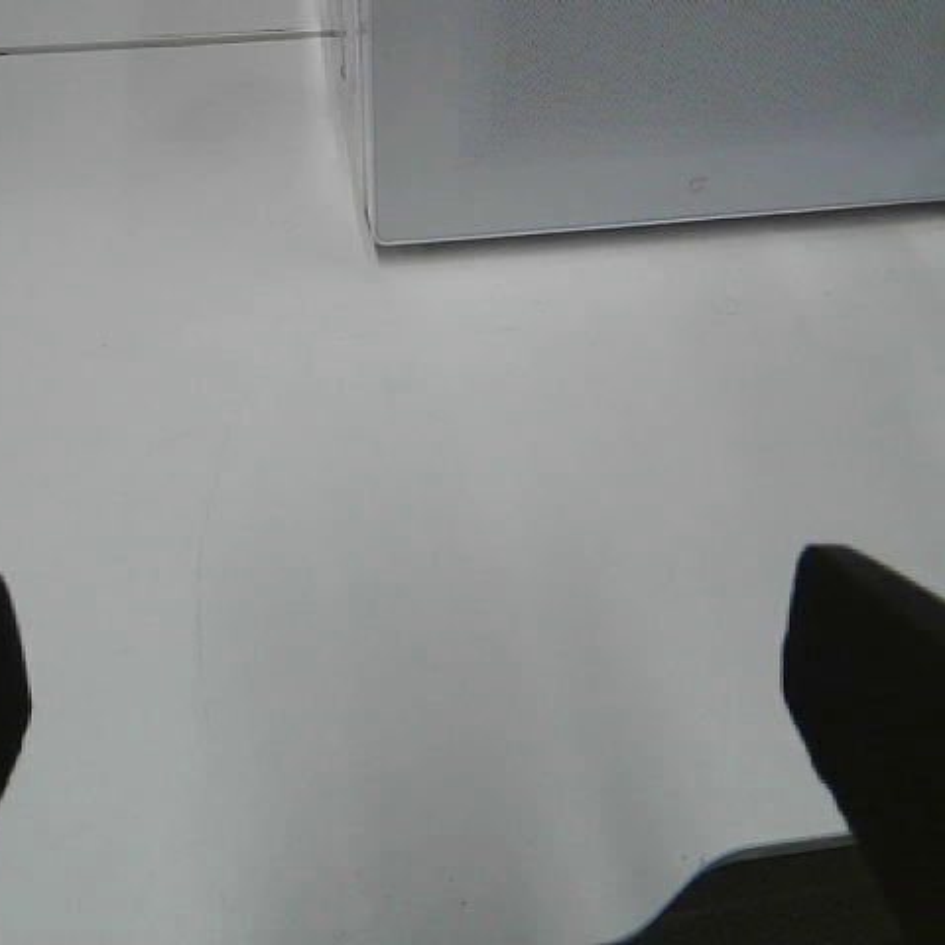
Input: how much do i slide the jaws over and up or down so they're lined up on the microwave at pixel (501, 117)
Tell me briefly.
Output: Slide 5.1 cm right and 4.6 cm up.
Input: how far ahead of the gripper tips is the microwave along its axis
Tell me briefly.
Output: Approximately 39.8 cm.
